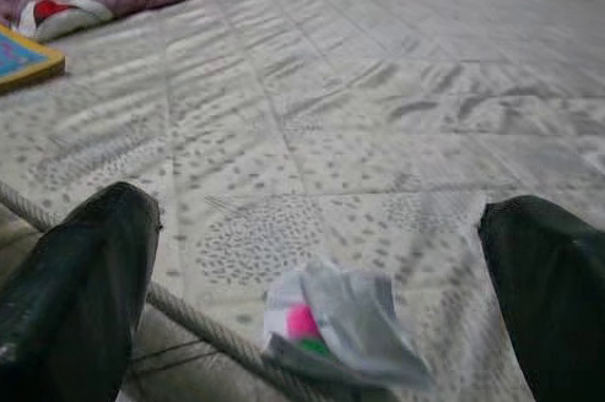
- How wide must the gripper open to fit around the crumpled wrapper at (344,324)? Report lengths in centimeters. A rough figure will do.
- About 5 centimeters.
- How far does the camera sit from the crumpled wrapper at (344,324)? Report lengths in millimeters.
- It's about 246 millimeters away.
